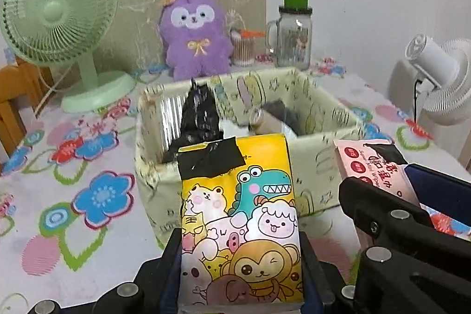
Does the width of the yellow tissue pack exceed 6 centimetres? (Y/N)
N

